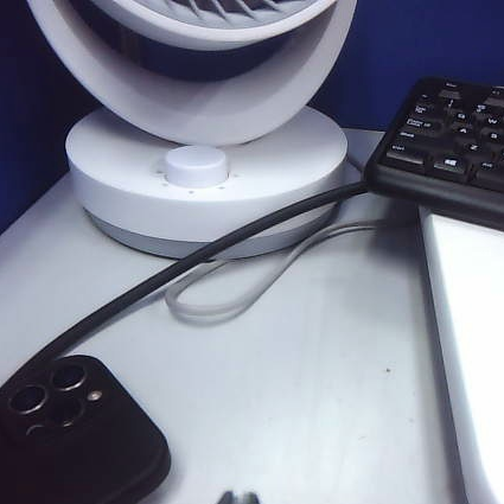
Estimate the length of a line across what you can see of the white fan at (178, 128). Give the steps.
Actual size: about 19.1 cm
Opposite edges: (72, 128), (339, 128)
Apparent size = 339 - 72 = 267 px
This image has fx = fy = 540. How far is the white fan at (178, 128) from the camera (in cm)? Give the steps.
Distance from the camera = focal length * actual size / apparent size = 540 * 19.1 / 267 = 38.6 cm
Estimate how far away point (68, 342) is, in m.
0.261
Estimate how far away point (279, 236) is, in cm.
33.9
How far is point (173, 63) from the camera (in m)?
0.361
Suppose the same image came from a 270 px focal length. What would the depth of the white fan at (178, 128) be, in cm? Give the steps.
Distance from the camera = focal length * actual size / apparent size = 270 * 19.1 / 267 = 19.3 cm
